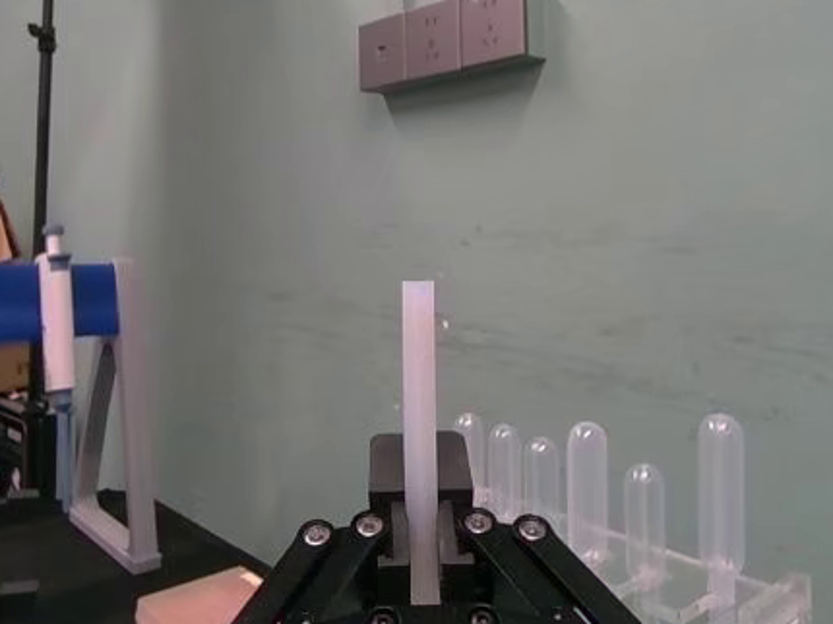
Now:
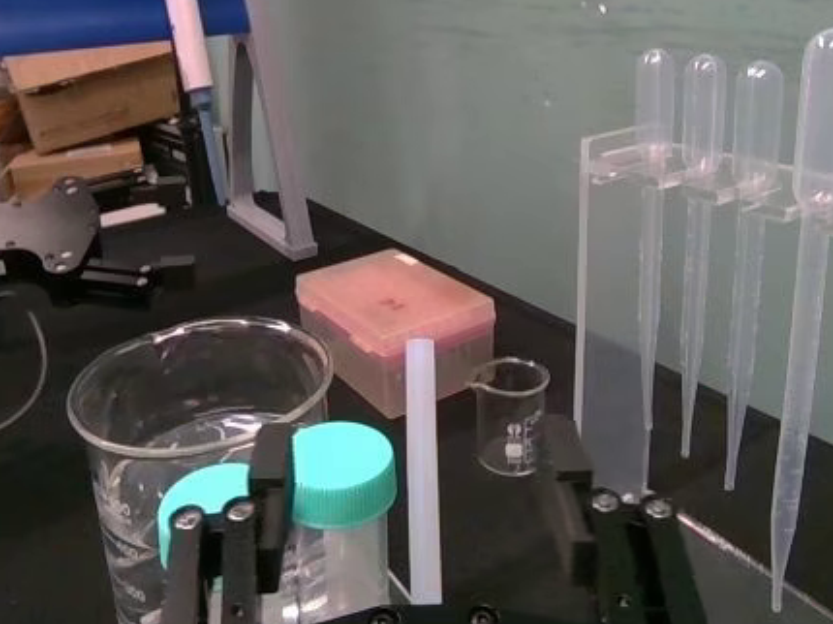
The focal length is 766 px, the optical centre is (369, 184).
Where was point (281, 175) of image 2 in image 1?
[132, 478]
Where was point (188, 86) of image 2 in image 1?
[50, 385]
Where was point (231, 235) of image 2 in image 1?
[71, 544]
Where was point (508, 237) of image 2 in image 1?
hidden
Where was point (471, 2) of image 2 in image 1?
[330, 307]
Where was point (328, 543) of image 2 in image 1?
out of view
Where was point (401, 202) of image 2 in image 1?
[251, 500]
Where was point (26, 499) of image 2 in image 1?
out of view
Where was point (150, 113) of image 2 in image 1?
out of view
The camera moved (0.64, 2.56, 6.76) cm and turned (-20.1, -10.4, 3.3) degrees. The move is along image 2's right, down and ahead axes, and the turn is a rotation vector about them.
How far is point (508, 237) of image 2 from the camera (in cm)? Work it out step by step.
Same point in image 1: hidden, so can't triangulate
Estimated depth: about 102.0 cm
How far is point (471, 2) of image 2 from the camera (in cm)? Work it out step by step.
Same point in image 1: (330, 307)
Lens distortion: small
Corrected for the turn = (330, 307) rotated by (20.1, 10.4, -3.3) degrees = (471, 33)
Disparity in y = 33 - 2 = 31 px
Pixels from centre = 33 - 184 = -151 px
Depth = (focal length * move down - pixels from centre * move ahead) / disparity = (766 * 2.56 - (-151) * 6.76) / 31 = (1960.96 - (-1020.76)) / 31 = 2981.72 / 31 = 96.2 cm
